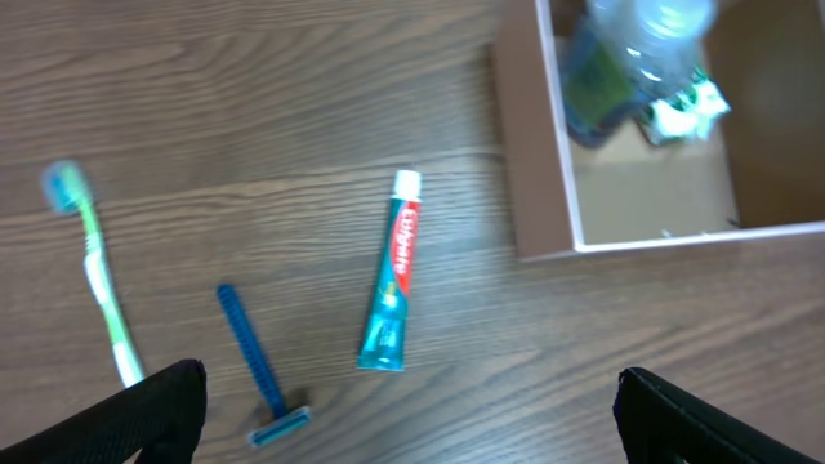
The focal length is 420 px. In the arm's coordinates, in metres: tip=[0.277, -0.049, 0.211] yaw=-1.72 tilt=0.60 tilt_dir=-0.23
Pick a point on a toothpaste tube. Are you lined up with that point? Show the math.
Toothpaste tube: at (382, 348)
Spot straight below the gripper: (396, 320)
Gap right in the image ≈ -0.010 m
Gap up in the image ≈ -0.020 m
Image right, in the arm's axes = (cos(yaw), sin(yaw)) = (cos(-1.72), sin(-1.72)) = (-0.149, -0.989)
Image up, in the arm's axes = (-sin(yaw), cos(yaw)) = (0.989, -0.149)
Move = gap right × image right + gap up × image up = -0.010 × (-0.149, -0.989) + (-0.020) × (0.989, -0.149) = (-0.018, 0.013) m
Goal = tip + move = (0.277, -0.049) + (-0.018, 0.013) = (0.259, -0.036) m
Length of the move = √((-0.018)² + 0.013²) = 0.022 m
Lined up (within 0.02 m)? 0.022 ≥ 0.02, so no
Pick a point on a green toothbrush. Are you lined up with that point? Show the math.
Green toothbrush: at (67, 191)
Spot straight below the gripper: (396, 320)
Gap right in the image ≈ -0.240 m
Gap up in the image ≈ 0.089 m
Image right, in the arm's axes = (cos(yaw), sin(yaw)) = (cos(-1.72), sin(-1.72)) = (-0.149, -0.989)
Image up, in the arm's axes = (-sin(yaw), cos(yaw)) = (0.989, -0.149)
Move = gap right × image right + gap up × image up = -0.240 × (-0.149, -0.989) + 0.089 × (0.989, -0.149) = (0.124, 0.224) m
Goal = tip + move = (0.277, -0.049) + (0.124, 0.224) = (0.401, 0.175) m
Length of the move = √(0.124² + 0.224²) = 0.256 m
Lined up (within 0.02 m)? 0.256 ≥ 0.02, so no
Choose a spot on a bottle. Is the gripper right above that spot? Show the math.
Bottle: at (632, 58)
Spot straight below the gripper: (396, 320)
Gap right in the image ≈ 0.130 m
Gap up in the image ≈ 0.153 m
Image right, in the arm's axes = (cos(yaw), sin(yaw)) = (cos(-1.72), sin(-1.72)) = (-0.149, -0.989)
Image up, in the arm's axes = (-sin(yaw), cos(yaw)) = (0.989, -0.149)
Move = gap right × image right + gap up × image up = 0.130 × (-0.149, -0.989) + 0.153 × (0.989, -0.149) = (0.132, -0.151) m
Goal = tip + move = (0.277, -0.049) + (0.132, -0.151) = (0.409, -0.200) m
Length of the move = √(0.132² + (-0.151)²) = 0.201 m
Lined up (within 0.02 m)? 0.201 ≥ 0.02, so no
